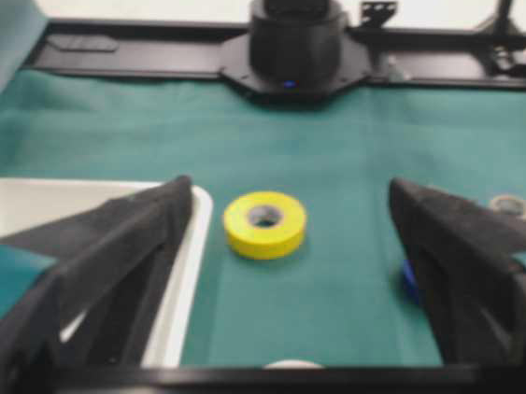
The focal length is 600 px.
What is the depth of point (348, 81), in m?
0.782
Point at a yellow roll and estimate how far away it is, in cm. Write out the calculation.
Location: (264, 221)
Endpoints: (224, 225), (305, 225)
Span in the image = 305 - 224 = 81 px
Actual span ≈ 7.5 cm
Depth = focal length · actual span / span in the image = 600 · 7.5 / 81 = 55.6 cm
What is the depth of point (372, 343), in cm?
46.7
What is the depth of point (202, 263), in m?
0.533
